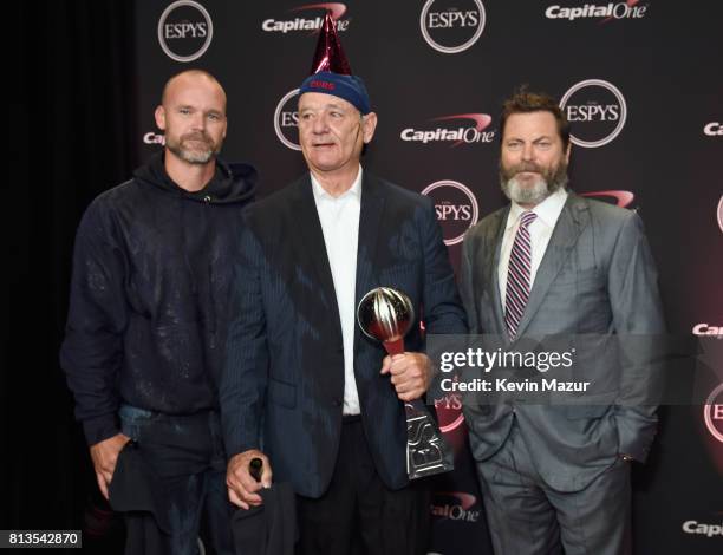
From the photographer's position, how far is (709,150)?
344cm

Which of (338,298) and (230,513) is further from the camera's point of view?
(230,513)

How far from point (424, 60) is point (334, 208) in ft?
5.22

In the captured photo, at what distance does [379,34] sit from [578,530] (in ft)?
7.75

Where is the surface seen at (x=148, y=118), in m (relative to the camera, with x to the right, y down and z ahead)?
(-1.08, -0.81, 4.05)

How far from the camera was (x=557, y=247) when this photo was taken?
259 cm

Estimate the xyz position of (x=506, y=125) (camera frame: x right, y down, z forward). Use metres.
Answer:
(0.50, -0.53, 2.77)

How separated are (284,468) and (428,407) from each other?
45 cm

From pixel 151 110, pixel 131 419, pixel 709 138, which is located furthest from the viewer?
pixel 151 110

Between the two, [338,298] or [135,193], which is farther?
[135,193]

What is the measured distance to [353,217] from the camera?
239cm

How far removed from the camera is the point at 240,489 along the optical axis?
2127mm

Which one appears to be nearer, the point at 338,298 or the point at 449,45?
the point at 338,298

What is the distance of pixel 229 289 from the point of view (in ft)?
8.79

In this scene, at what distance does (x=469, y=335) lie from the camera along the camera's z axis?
2.48 meters

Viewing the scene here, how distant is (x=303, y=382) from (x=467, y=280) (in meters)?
0.86

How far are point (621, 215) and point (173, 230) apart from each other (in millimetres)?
1478

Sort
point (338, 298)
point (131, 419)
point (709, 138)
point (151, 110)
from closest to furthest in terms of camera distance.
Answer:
point (338, 298), point (131, 419), point (709, 138), point (151, 110)

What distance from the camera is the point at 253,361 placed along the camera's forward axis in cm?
228

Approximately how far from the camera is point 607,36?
3.51 metres

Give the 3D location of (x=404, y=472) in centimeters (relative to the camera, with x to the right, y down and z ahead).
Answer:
(12, 56, 229)

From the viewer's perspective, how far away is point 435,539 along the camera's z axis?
12.8 feet

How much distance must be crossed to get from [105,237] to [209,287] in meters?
0.38
